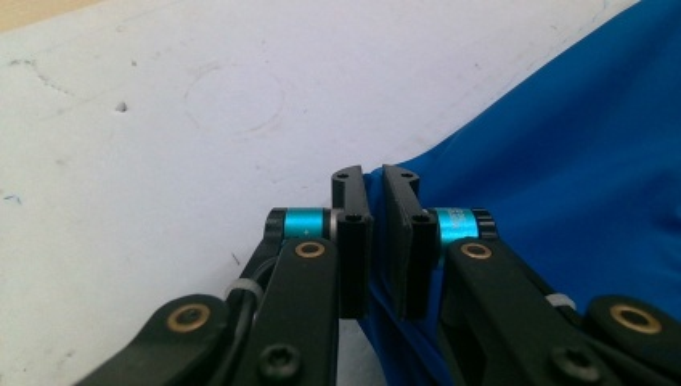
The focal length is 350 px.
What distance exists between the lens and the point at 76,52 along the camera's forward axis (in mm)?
190

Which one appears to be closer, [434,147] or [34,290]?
[34,290]

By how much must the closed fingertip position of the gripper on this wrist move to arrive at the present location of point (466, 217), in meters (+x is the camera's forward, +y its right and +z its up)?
(-0.023, 0.022, -0.004)

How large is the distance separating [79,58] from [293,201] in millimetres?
148

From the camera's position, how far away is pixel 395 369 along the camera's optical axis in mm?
97

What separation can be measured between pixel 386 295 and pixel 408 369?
0.021m

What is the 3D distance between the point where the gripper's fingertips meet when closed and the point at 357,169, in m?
0.016

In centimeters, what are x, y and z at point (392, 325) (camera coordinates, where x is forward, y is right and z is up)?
(10.2, 1.5, -3.9)

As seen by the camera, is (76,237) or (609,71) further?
(609,71)

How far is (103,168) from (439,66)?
0.181 m

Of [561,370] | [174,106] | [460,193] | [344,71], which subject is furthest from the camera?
[344,71]

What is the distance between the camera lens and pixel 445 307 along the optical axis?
77mm

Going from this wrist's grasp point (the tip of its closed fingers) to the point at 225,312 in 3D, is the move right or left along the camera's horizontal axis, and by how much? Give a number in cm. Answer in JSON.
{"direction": "left", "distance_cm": 2.9}

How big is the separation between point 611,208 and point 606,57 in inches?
3.65

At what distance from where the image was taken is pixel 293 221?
0.090 meters

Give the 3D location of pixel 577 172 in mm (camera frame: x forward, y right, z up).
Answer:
(167, 114, 10)

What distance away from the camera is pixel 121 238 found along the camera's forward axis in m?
0.136

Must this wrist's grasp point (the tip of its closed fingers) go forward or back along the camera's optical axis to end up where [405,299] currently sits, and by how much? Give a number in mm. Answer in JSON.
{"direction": "back", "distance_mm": 23}

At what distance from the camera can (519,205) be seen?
0.507 feet

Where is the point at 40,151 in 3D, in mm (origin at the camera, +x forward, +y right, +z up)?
(155, -134, 18)

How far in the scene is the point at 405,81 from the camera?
194mm

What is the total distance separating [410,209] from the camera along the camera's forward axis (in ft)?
0.292

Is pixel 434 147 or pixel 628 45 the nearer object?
pixel 434 147

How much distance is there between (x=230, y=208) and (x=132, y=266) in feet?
0.137

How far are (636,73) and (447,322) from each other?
203 mm

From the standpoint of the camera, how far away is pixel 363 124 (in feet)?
0.575

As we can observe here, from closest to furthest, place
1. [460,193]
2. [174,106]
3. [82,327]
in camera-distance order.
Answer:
[82,327] < [460,193] < [174,106]
